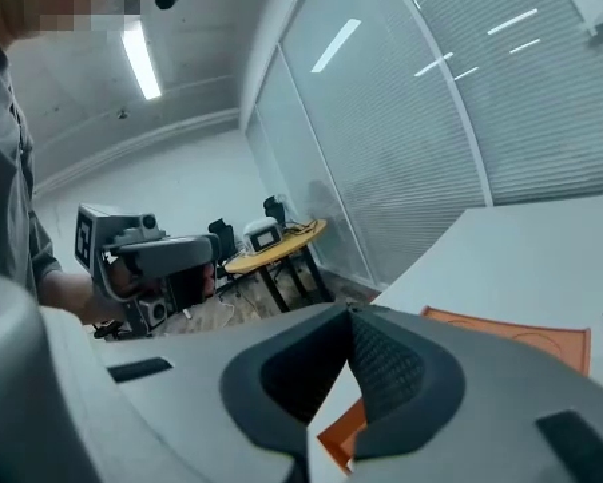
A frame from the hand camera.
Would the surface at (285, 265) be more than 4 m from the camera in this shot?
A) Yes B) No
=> B
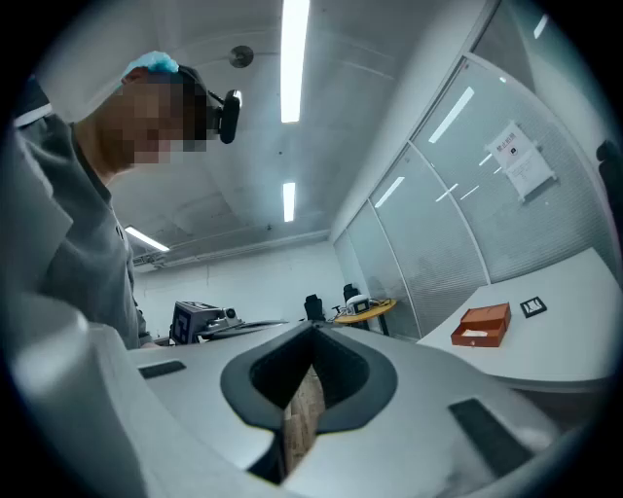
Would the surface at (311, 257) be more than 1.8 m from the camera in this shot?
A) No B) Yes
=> B
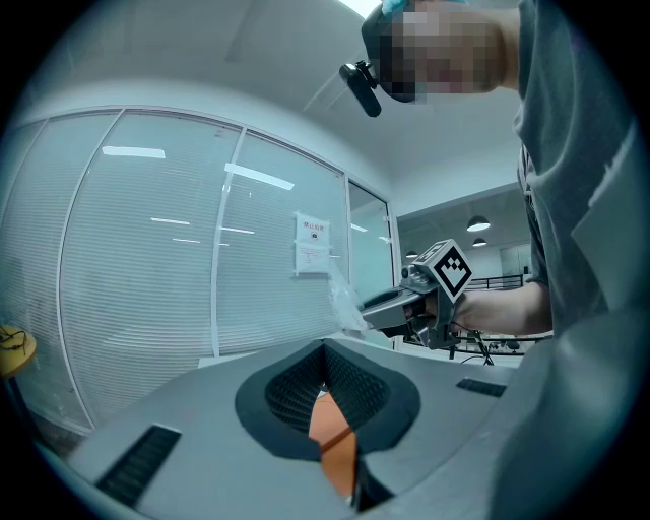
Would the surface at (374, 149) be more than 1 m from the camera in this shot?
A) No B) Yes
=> B
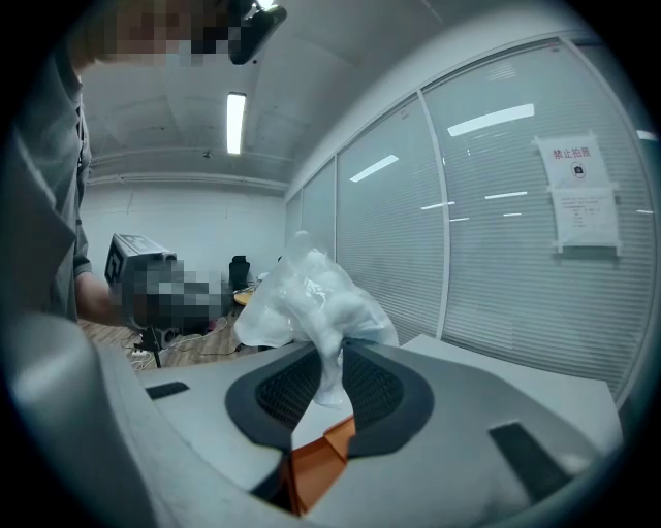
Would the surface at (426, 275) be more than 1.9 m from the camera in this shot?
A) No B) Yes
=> A
